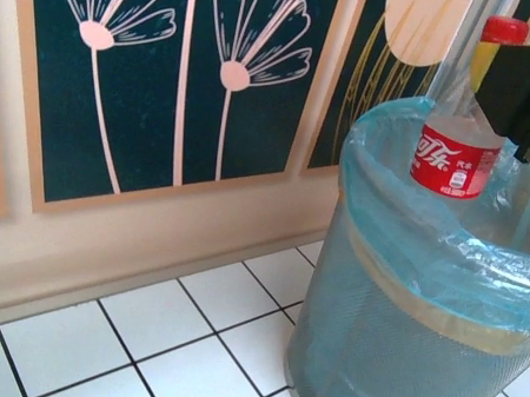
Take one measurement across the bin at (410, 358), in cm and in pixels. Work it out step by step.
Actual span ≈ 24.0 cm
Opposite edges: (342, 147), (513, 378)
Span in the image = √((513 − 342)² + (378 − 147)²) = 287 px
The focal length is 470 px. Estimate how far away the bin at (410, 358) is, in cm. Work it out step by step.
Distance = focal length × actual span ÷ span in the image = 470 × 24.0 ÷ 287 = 39.3 cm
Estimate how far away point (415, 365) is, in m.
0.375
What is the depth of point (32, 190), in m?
0.443
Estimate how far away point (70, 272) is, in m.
0.535
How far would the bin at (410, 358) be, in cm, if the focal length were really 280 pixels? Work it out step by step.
Distance = focal length × actual span ÷ span in the image = 280 × 24.0 ÷ 287 = 23.4 cm
